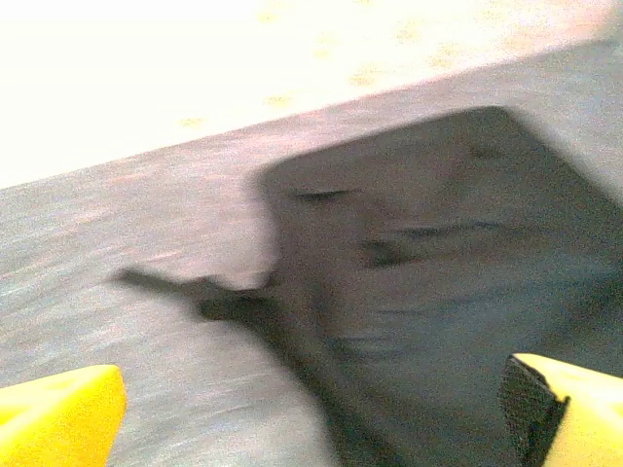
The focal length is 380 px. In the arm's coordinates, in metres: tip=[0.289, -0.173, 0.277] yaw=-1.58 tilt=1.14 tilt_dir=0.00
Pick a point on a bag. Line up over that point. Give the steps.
Bag: pixel (438, 282)
Where the gripper would land: below the image
Error right in the image ≈ 0.082 m
Error up in the image ≈ 0.107 m
Image right, in the arm's axes = (cos(yaw), sin(yaw)) = (cos(-1.58), sin(-1.58)) = (-0.009, -1.000)
Image up, in the arm's axes = (-sin(yaw), cos(yaw)) = (1.000, -0.009)
Move = error right * image right + error up * image up = 0.082 * (-0.009, -1.000) + 0.107 * (1.000, -0.009) = (0.106, -0.083) m
Target = tip + move = (0.289, -0.173) + (0.106, -0.083) = (0.395, -0.256) m
Length of the move = sqrt(0.106^2 + (-0.083)^2) = 0.135 m
Lined up before the move (within 0.02 m)? 0.135 >= 0.02, so no
